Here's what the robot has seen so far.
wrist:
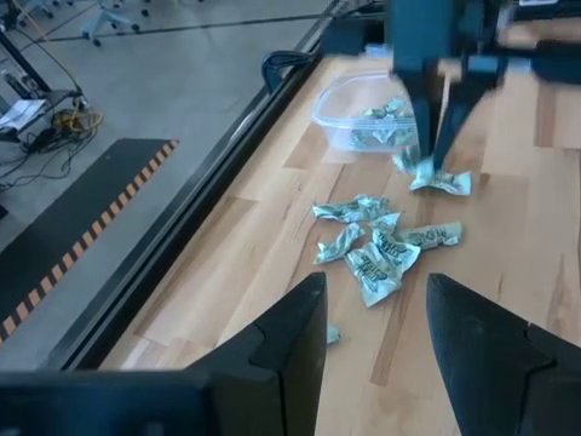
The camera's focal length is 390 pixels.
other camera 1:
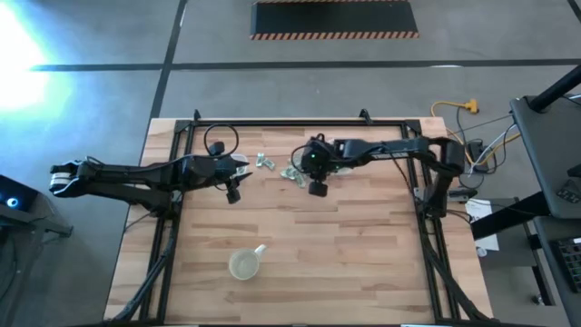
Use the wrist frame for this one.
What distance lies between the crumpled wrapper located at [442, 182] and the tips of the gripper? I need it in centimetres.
28.0 cm.
